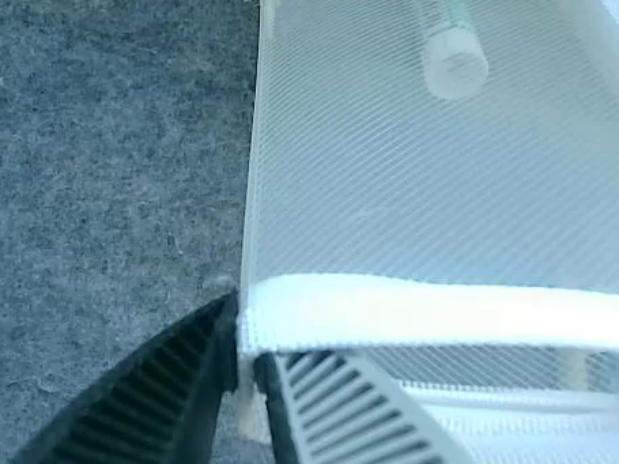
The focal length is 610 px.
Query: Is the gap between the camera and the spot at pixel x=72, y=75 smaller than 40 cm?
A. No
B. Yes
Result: B
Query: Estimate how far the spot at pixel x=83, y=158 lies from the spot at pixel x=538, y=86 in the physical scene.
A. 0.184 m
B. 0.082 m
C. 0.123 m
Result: A
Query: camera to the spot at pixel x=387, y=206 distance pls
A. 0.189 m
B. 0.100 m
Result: A
